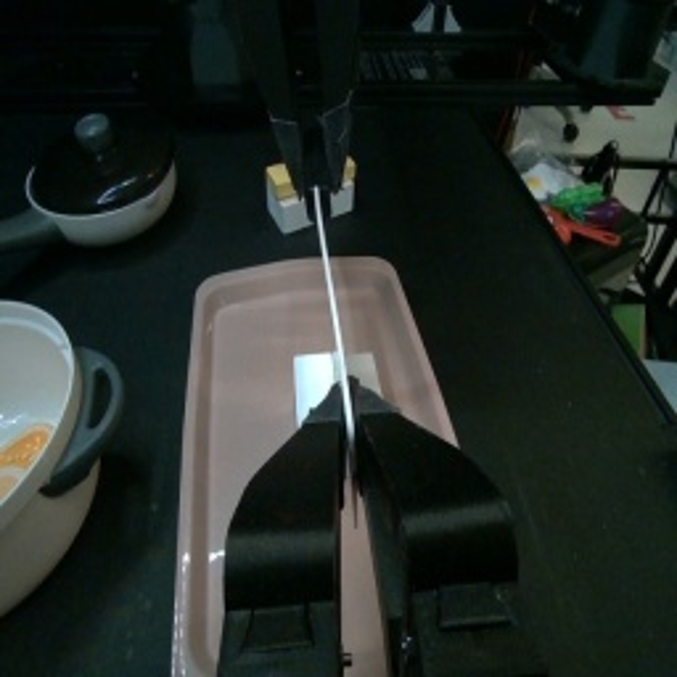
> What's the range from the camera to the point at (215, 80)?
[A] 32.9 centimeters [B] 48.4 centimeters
B
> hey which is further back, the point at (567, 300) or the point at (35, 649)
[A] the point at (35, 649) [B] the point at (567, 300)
B
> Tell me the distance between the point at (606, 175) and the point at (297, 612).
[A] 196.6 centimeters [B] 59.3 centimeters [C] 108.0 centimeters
C
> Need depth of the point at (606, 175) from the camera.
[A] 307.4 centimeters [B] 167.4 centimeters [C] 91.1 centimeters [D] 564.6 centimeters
C
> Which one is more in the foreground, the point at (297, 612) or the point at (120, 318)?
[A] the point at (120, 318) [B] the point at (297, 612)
B
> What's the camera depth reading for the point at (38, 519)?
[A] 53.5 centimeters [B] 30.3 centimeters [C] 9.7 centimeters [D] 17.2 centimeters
D
